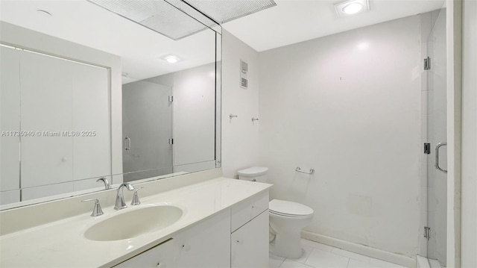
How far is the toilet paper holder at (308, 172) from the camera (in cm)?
236.9
